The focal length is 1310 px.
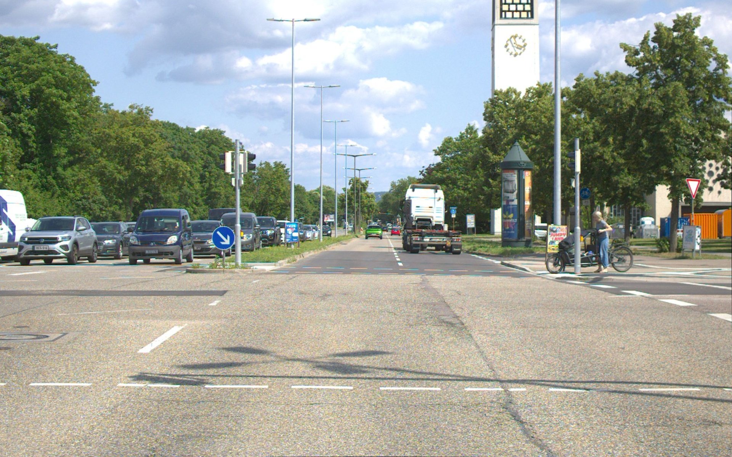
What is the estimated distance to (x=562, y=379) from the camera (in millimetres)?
11437

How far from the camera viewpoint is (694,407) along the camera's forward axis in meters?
9.77

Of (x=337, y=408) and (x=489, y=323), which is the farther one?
(x=489, y=323)

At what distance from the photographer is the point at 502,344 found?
14.1 metres

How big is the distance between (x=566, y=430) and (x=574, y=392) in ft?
5.86

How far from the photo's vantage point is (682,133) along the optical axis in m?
51.7

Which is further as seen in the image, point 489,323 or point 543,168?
point 543,168

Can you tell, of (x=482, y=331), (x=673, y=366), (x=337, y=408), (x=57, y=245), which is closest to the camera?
(x=337, y=408)

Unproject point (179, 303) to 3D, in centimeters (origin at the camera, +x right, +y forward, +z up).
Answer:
(-270, 1911, -116)

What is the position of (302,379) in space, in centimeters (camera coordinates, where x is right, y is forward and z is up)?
(-52, 1117, -133)

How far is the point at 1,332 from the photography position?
1465cm

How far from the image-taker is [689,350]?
527 inches

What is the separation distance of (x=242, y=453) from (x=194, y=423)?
3.70ft

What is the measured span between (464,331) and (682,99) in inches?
1507

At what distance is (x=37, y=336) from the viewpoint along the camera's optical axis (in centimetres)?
1439

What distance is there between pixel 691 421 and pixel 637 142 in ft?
155

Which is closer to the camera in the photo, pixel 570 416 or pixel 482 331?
pixel 570 416

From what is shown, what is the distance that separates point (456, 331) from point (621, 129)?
135ft

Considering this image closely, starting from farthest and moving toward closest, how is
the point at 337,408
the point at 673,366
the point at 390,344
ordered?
the point at 390,344 > the point at 673,366 > the point at 337,408

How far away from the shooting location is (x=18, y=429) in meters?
8.67

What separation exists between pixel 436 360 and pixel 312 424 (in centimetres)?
371

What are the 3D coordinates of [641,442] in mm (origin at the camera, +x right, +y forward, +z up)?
(1796, 8456, -1407)

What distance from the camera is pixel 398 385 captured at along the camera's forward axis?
10878 millimetres
